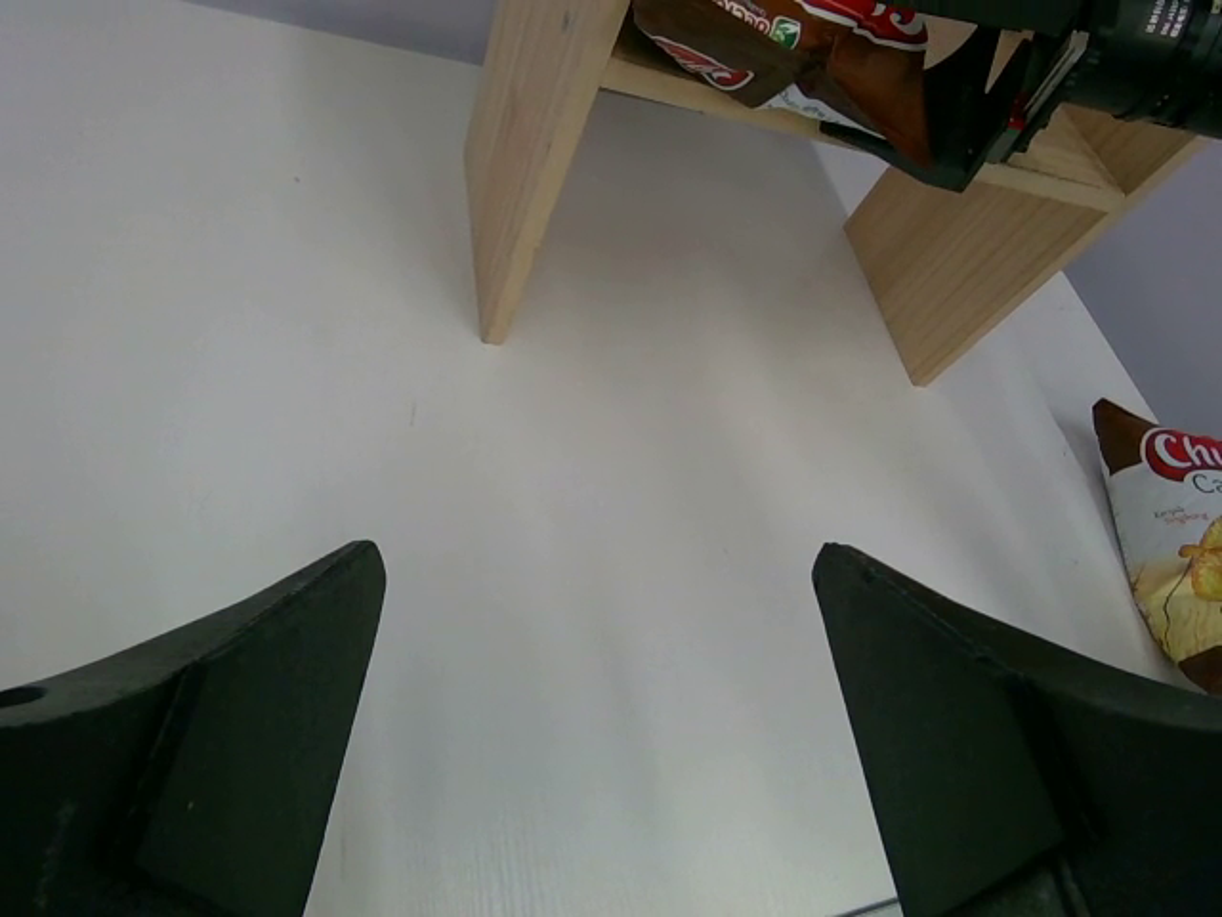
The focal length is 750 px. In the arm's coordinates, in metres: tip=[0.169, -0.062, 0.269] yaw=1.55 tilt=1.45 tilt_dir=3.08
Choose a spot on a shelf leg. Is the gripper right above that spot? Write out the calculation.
Shelf leg: pixel (548, 48)
Spot straight below the gripper: (421, 786)
Gap right in the image ≈ -0.009 m (measured parallel to the ground, though from here the point appears right of the landing spot)
Gap up in the image ≈ 0.332 m
Image right, in the arm's axes = (cos(yaw), sin(yaw)) = (cos(1.55), sin(1.55)) = (0.021, 1.000)
Image up, in the arm's axes = (-sin(yaw), cos(yaw)) = (-1.000, 0.021)
Move = gap right · image right + gap up · image up = -0.009 · (0.021, 1.000) + 0.332 · (-1.000, 0.021) = (-0.332, -0.002) m
Goal = tip + move = (0.169, -0.062) + (-0.332, -0.002) = (-0.163, -0.064) m
Length of the move = √((-0.332)² + (-0.002)²) = 0.332 m
Lined up (within 0.02 m)? 0.332 ≥ 0.02, so no
